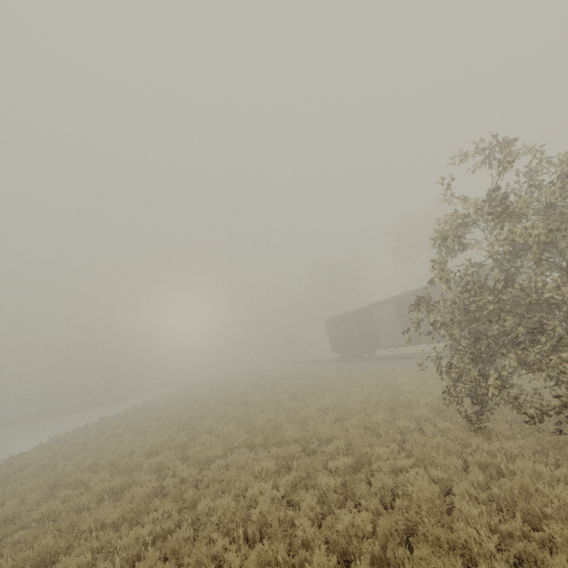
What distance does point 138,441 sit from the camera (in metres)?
15.4

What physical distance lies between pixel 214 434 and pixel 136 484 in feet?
16.2

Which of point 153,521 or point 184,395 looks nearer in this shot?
point 153,521

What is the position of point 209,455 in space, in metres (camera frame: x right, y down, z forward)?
(-2.66, 6.10, 10.09)

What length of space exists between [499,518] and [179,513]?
7147 millimetres

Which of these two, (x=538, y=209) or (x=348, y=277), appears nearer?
(x=538, y=209)

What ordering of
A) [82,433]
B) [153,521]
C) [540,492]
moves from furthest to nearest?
1. [82,433]
2. [153,521]
3. [540,492]

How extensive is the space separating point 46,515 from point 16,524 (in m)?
0.69

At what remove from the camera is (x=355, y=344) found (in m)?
26.5

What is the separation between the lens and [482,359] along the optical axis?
27.5 feet

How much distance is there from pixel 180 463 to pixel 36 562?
480 cm

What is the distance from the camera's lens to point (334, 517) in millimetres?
5555

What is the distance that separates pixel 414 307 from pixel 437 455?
4.30 m

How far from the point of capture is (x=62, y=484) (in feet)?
33.8

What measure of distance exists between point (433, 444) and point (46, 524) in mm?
10274

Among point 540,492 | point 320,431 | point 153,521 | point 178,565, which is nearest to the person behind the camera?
point 540,492

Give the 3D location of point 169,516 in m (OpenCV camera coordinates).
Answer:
(-2.93, 5.98, 7.29)

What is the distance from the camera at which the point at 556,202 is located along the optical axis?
5934 millimetres

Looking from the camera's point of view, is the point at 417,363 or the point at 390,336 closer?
the point at 417,363

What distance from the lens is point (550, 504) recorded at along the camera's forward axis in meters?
4.68
